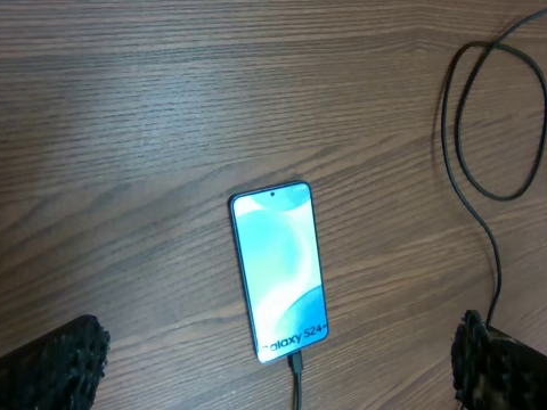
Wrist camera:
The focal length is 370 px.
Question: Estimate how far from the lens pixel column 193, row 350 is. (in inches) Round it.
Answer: 12 in

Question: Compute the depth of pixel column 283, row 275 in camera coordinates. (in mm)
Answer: 331 mm

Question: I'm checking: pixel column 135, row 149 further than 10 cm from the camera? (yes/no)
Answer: yes

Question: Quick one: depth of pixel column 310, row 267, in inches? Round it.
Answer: 13 in

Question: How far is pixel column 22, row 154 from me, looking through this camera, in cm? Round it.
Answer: 25 cm

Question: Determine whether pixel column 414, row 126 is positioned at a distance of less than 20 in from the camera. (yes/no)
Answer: yes

